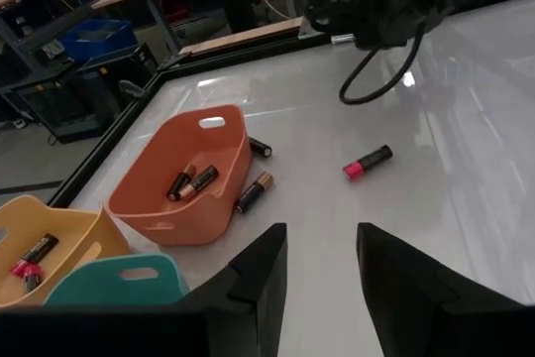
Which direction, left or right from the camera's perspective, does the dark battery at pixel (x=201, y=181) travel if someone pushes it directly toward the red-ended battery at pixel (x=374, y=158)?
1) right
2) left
1
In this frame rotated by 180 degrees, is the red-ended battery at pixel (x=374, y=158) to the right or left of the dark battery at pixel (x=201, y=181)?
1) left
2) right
1
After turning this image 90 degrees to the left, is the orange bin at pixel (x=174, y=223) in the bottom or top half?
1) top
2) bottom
2
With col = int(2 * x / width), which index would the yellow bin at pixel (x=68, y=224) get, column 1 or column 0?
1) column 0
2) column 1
1
